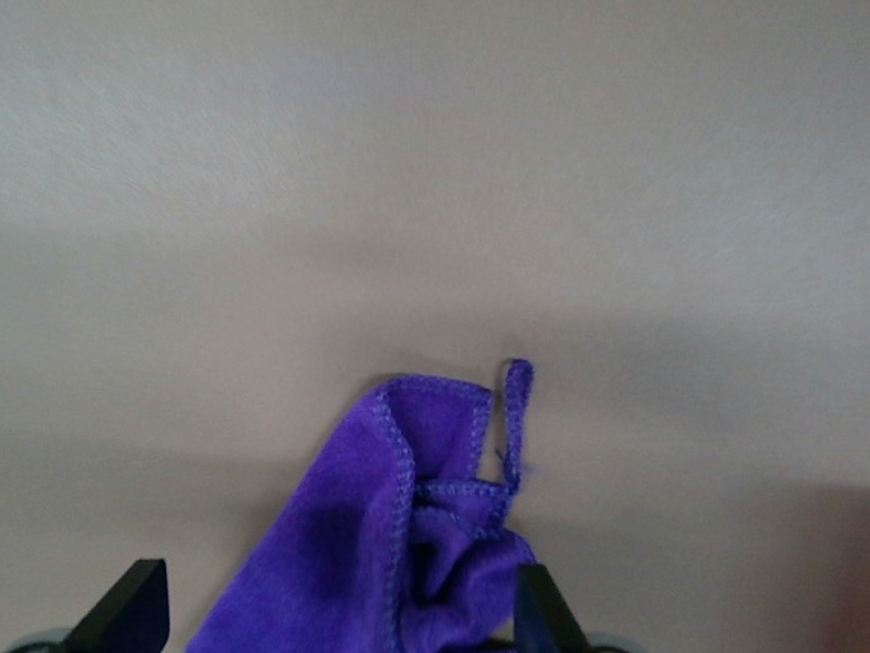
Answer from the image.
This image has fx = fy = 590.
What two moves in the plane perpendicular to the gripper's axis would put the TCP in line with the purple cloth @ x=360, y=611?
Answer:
0.2 cm right, 3.1 cm down.
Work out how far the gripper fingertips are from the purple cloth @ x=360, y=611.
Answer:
4.8 cm.
